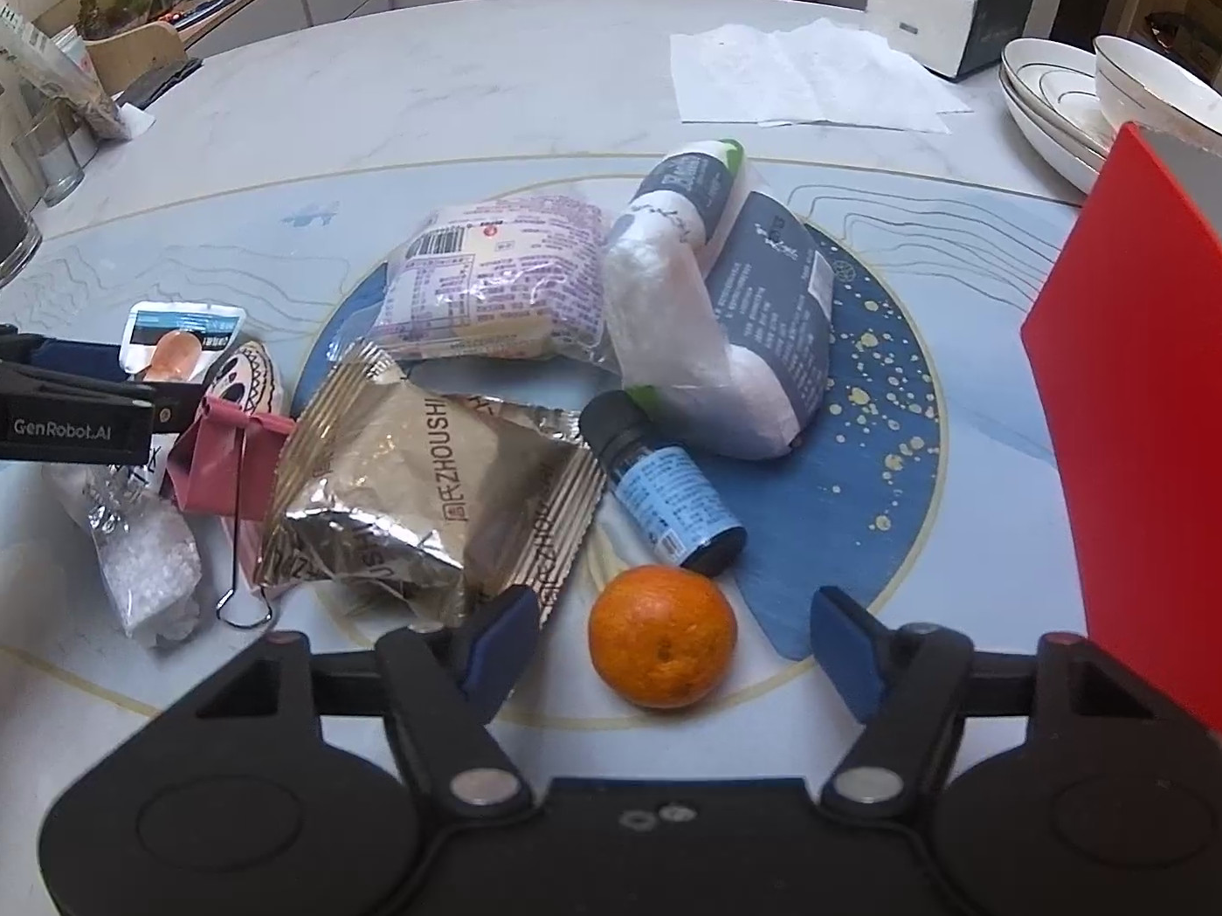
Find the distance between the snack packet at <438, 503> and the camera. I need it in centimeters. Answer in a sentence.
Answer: The depth of the snack packet at <438, 503> is 16.0cm.
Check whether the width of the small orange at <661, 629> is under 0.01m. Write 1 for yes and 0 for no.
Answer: 0
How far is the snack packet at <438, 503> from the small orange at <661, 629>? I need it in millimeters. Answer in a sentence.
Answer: The real-world distance between the snack packet at <438, 503> and the small orange at <661, 629> is approximately 65mm.
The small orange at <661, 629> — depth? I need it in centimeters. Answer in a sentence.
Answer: The distance between the lens and the small orange at <661, 629> is 14.8cm.
